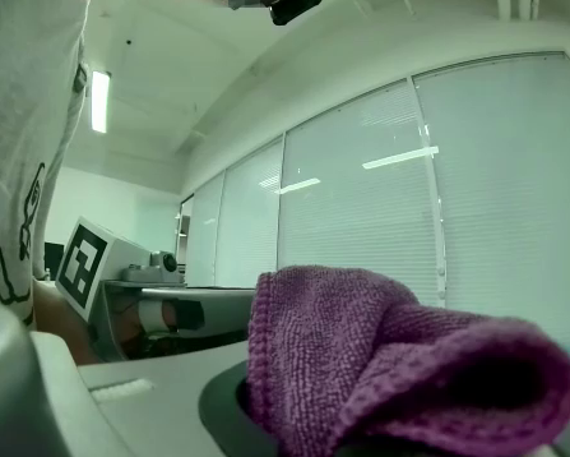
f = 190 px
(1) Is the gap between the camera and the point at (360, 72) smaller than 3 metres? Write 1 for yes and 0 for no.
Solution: 1
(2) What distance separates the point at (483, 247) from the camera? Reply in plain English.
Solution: About 0.56 metres from the camera.
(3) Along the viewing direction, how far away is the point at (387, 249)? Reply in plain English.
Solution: Estimated at 0.91 metres.
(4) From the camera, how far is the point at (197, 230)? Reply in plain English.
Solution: 2.93 metres, roughly.
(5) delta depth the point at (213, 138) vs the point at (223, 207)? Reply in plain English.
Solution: Close to 0.79 metres.
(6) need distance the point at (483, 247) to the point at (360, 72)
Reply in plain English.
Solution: I get 1.49 metres.
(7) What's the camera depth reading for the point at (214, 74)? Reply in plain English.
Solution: Estimated at 2.15 metres.
